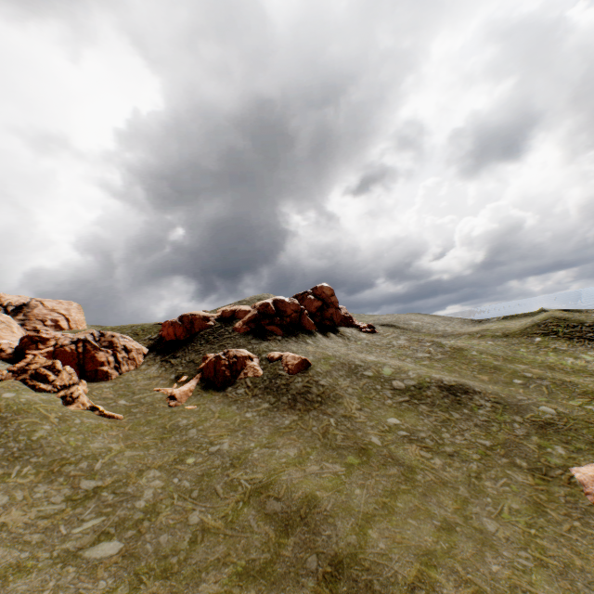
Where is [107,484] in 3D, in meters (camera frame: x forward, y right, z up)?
(17.83, -11.39, -11.28)

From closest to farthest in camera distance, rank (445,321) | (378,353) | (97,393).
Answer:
(97,393), (378,353), (445,321)

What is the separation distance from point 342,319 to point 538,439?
32.2m

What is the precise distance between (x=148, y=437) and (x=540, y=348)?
53.0 metres

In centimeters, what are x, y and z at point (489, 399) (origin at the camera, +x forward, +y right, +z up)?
(2823, 1831, -975)

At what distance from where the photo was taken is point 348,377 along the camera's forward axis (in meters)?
31.1

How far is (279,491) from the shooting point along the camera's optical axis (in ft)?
58.1

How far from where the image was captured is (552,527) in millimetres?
16141

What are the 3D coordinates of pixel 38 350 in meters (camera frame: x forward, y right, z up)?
(32.12, -27.96, -5.77)

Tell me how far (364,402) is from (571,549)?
1508 cm

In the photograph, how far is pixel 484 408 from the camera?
88.9 ft

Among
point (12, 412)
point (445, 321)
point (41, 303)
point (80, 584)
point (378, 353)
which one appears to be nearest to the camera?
point (80, 584)

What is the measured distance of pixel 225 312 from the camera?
44.3m

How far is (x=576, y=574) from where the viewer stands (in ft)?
44.2

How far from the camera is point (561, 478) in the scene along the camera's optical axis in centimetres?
1978

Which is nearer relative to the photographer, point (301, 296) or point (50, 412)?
point (50, 412)

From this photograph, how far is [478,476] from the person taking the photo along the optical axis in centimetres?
1983

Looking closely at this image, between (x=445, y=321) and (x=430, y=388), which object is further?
(x=445, y=321)

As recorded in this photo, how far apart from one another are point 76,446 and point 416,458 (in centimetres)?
2363

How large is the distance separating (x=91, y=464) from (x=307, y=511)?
14086 mm

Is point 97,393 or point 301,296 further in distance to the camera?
point 301,296

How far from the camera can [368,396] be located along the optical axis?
28484mm

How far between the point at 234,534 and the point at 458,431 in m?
18.9
